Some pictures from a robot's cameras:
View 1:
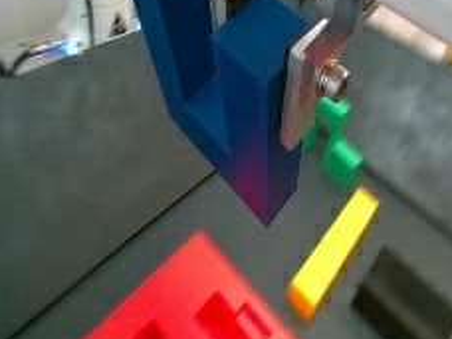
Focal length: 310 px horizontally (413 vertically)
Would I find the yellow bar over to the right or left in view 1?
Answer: Right.
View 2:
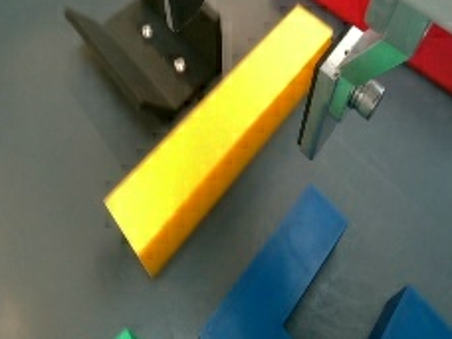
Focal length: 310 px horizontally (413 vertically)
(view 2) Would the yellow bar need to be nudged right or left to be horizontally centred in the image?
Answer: Right.
